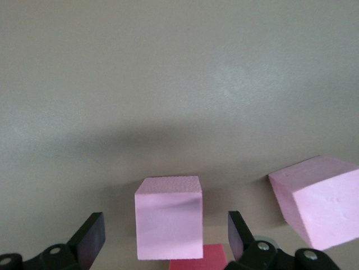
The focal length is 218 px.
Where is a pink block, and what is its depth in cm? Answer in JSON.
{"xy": [168, 217], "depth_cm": 19.1}
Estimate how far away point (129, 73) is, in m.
0.238
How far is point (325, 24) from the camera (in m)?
0.224
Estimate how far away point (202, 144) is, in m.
0.243
